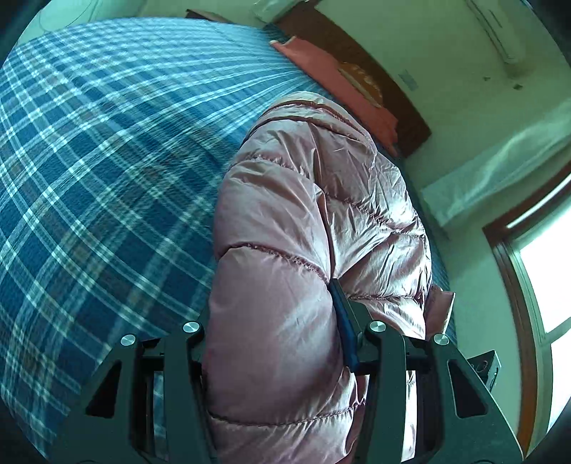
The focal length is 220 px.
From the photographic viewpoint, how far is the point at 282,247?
0.096 metres

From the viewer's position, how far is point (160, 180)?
16.1 centimetres

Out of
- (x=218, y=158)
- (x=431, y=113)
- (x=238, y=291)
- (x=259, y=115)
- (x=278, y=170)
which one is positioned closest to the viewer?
(x=238, y=291)

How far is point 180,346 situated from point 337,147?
148 millimetres

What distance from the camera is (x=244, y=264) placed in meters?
0.090

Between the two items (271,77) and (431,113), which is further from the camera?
(431,113)

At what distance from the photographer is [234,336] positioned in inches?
2.90

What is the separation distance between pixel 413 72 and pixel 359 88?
682mm

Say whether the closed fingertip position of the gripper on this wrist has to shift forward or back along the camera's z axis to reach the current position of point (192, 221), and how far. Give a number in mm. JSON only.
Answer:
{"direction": "forward", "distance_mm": 38}

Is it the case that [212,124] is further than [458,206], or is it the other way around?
[458,206]

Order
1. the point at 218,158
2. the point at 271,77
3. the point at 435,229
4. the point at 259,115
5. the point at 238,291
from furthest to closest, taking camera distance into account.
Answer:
the point at 435,229, the point at 271,77, the point at 259,115, the point at 218,158, the point at 238,291

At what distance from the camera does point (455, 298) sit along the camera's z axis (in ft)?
2.301

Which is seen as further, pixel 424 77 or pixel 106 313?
pixel 424 77

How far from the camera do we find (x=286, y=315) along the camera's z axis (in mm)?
81

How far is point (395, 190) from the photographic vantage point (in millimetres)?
163

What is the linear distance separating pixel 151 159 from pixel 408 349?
0.221 meters

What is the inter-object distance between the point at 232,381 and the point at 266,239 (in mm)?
61

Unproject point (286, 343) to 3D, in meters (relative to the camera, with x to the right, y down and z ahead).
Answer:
(0.000, 0.042, 0.075)

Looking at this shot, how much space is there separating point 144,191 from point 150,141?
2.30 inches

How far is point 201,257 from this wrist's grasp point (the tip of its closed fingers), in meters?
0.074

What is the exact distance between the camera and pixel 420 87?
3.914ft

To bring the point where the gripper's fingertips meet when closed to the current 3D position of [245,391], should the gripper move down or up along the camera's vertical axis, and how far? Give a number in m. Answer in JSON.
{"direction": "down", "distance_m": 0.021}

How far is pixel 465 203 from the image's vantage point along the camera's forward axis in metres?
0.684

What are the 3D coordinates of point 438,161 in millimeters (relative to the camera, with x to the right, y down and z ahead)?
(1123, -526, 1291)

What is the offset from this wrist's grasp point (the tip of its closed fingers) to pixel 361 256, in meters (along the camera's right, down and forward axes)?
(0.047, -0.020, 0.003)

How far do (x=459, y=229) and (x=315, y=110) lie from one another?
105.8cm

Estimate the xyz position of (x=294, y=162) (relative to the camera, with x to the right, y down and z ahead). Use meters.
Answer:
(0.004, -0.041, 0.126)
